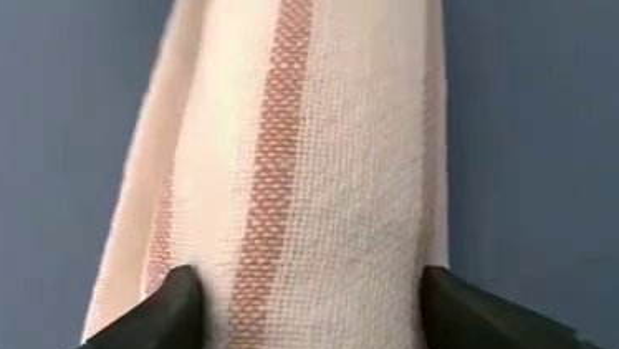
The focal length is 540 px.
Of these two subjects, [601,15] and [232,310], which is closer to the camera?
[232,310]

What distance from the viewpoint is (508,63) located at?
0.440 feet

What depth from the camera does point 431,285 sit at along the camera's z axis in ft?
0.33

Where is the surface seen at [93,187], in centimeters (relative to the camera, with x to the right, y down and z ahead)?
(-5.9, 0.4, 14.1)

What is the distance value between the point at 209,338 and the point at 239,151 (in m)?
0.04

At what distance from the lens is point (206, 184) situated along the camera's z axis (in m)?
0.11

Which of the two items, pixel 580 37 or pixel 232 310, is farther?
pixel 580 37

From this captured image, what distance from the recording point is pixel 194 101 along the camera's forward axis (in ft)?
0.40

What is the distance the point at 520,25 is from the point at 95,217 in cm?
11.7

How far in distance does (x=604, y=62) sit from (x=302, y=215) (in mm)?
81

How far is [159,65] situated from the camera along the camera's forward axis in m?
0.15

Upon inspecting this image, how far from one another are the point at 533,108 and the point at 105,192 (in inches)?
4.25

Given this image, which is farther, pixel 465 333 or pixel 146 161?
pixel 146 161

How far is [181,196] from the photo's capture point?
11.3 cm

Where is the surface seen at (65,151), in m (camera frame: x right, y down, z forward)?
(-0.070, -0.007, 0.148)

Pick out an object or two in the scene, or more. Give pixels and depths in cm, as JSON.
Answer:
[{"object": "towel", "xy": [303, 156], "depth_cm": 10.3}]

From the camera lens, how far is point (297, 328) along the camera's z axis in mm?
93

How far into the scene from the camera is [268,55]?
0.370 feet
